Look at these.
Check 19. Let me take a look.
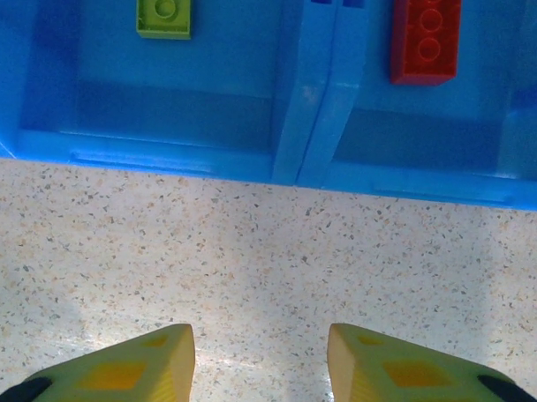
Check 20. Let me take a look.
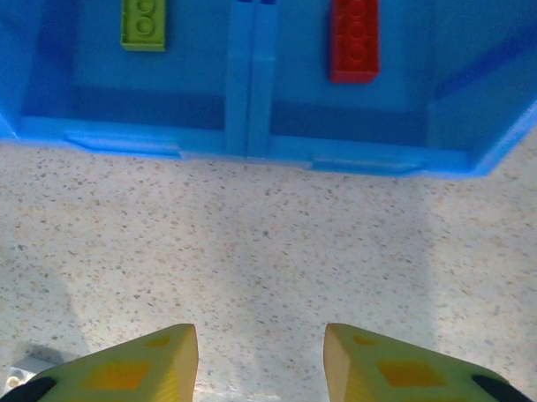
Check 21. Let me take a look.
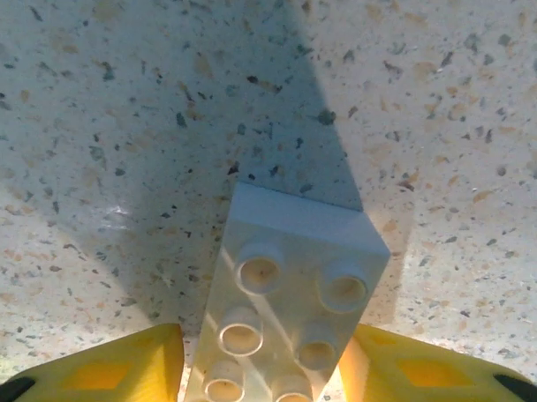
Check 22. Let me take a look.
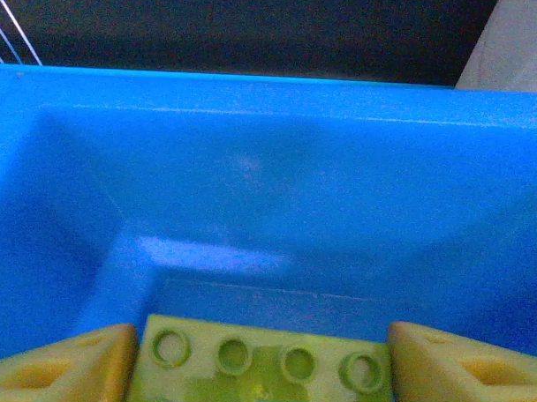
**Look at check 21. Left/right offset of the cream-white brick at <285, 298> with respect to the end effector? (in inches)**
0.2 in to the right, approximately.

